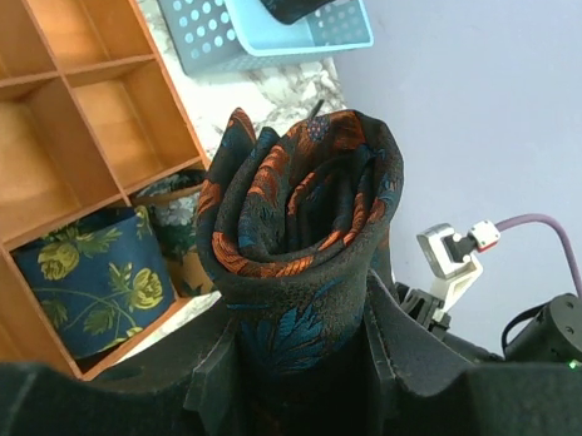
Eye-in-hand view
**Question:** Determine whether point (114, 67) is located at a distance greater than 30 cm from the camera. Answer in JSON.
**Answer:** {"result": true}

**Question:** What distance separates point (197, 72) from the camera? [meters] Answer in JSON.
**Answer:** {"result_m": 0.47}

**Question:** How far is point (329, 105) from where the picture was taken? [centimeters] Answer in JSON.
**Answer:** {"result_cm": 69}

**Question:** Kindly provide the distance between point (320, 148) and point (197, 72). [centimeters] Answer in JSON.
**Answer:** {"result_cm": 39}

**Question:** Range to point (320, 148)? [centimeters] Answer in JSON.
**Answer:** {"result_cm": 11}

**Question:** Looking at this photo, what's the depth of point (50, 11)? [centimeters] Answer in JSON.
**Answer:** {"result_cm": 37}

